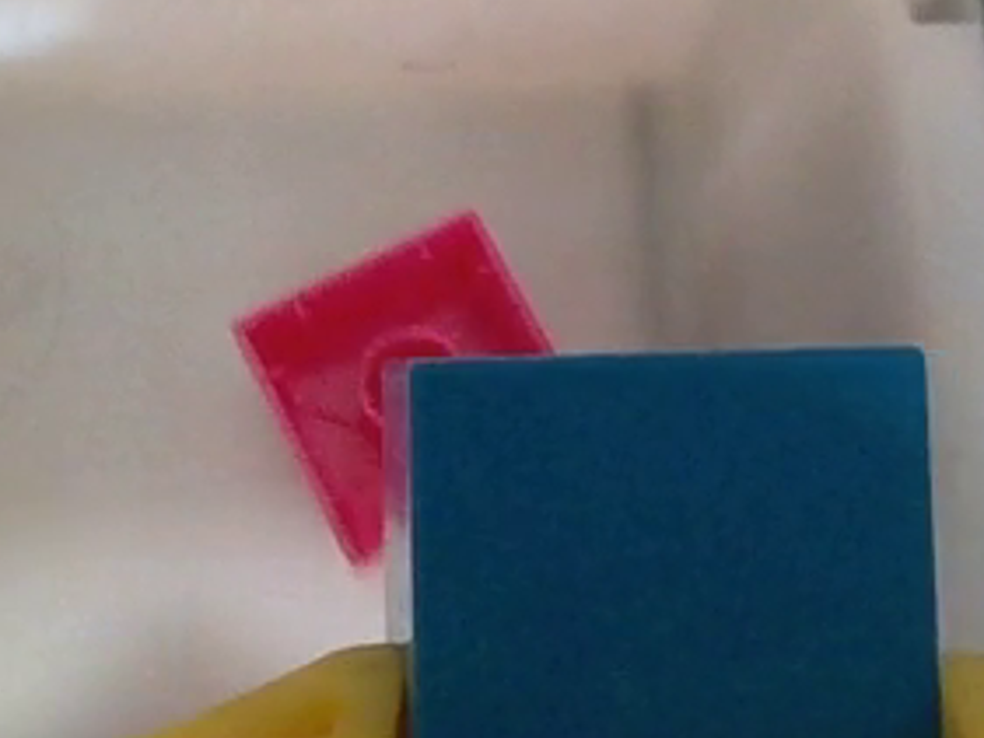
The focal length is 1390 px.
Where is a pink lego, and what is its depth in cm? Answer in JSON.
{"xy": [439, 295], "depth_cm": 16.8}
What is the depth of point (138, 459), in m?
0.17
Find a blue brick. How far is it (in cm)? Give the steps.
Position in the image: (670, 550)
Opposite edges: (410, 709), (935, 689)
Size in pixels = √((935 − 410)² + (709 − 689)²) = 525 px
Physical size ≈ 3.1 cm
Depth = focal length × physical size / size in pixels = 1390 × 3.1 / 525 = 8.2 cm
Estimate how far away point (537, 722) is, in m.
0.08
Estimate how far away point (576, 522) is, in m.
0.08
